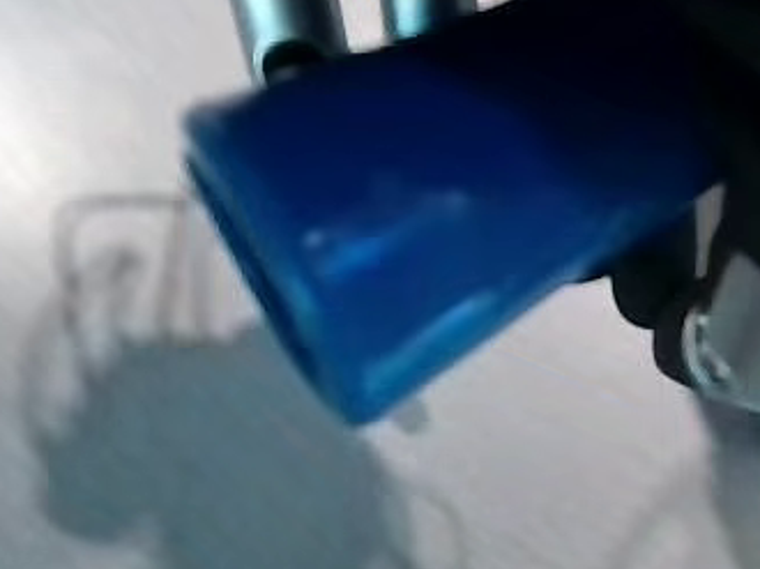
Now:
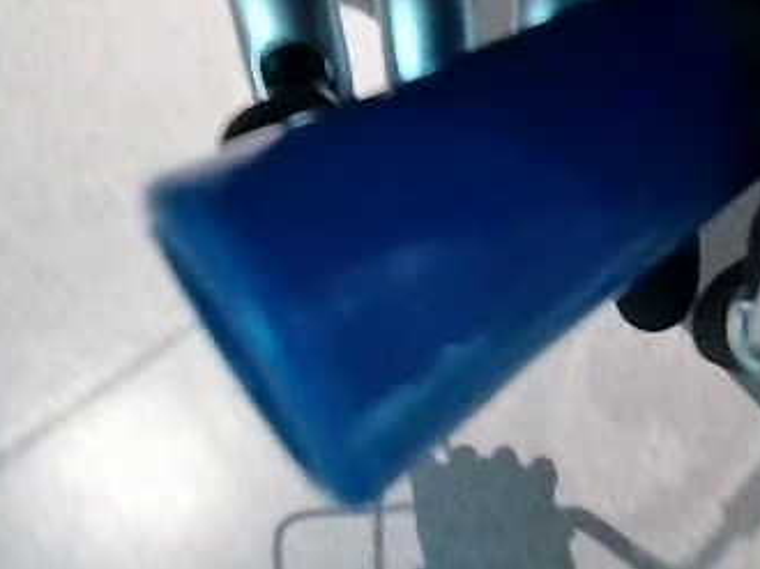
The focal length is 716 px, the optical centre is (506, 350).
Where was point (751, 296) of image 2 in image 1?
on the gripper
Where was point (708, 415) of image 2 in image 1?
hidden
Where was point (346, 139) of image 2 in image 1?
on the gripper
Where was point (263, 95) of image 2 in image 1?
on the gripper
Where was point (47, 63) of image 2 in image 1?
out of view
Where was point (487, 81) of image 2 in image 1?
on the gripper
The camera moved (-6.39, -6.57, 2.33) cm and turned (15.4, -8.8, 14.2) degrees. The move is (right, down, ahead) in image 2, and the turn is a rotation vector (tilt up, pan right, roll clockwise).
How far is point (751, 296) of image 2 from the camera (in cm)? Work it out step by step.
Same point in image 1: it moves with the camera, so can't triangulate
Estimated depth ≈ 11.9 cm
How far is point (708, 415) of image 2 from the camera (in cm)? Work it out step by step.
Same point in image 1: hidden, so can't triangulate
Estimated depth ≈ 41.7 cm
